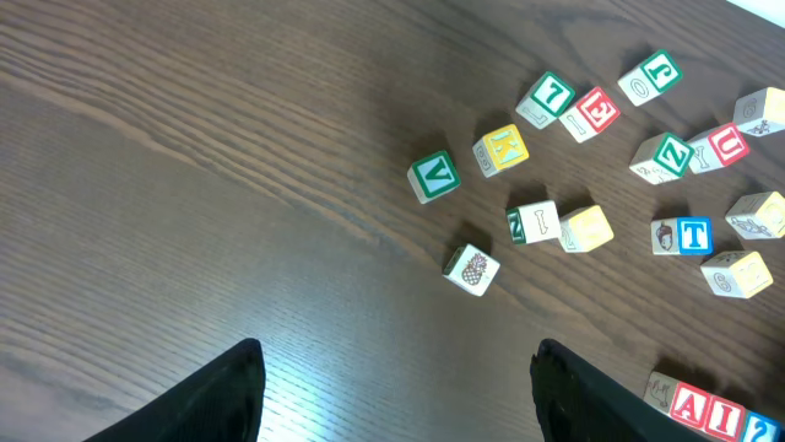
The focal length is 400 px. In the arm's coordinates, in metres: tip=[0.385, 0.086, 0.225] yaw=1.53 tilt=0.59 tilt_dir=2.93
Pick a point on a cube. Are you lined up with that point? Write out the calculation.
Cube: at (472, 268)
Where the gripper would land: (362, 297)
Offset right in the picture ≈ 0.083 m
Offset up in the picture ≈ 0.024 m
Picture right, in the arm's axes = (cos(yaw), sin(yaw)) = (cos(1.53), sin(1.53)) = (0.041, 0.999)
Picture up, in the arm's axes = (-sin(yaw), cos(yaw)) = (-0.999, 0.041)
Move = offset right × picture right + offset up × picture up = 0.083 × (0.041, 0.999) + 0.024 × (-0.999, 0.041) = (-0.021, 0.084) m
Goal = tip + move = (0.385, 0.086) + (-0.021, 0.084) = (0.364, 0.170) m
Distance to move = √((-0.021)² + 0.084²) = 0.087 m
Lined up (within 0.02 m)? 0.087 ≥ 0.02, so no
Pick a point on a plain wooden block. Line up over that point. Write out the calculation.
Plain wooden block: at (756, 214)
Where the gripper would land: (362, 297)
Offset right in the picture ≈ 0.328 m
Offset up in the picture ≈ 0.071 m
Picture right, in the arm's axes = (cos(yaw), sin(yaw)) = (cos(1.53), sin(1.53)) = (0.041, 0.999)
Picture up, in the arm's axes = (-sin(yaw), cos(yaw)) = (-0.999, 0.041)
Move = offset right × picture right + offset up × picture up = 0.328 × (0.041, 0.999) + 0.071 × (-0.999, 0.041) = (-0.057, 0.331) m
Goal = tip + move = (0.385, 0.086) + (-0.057, 0.331) = (0.328, 0.417) m
Distance to move = √((-0.057)² + 0.331²) = 0.336 m
Lined up to begin with (within 0.02 m)? 0.336 ≥ 0.02, so no
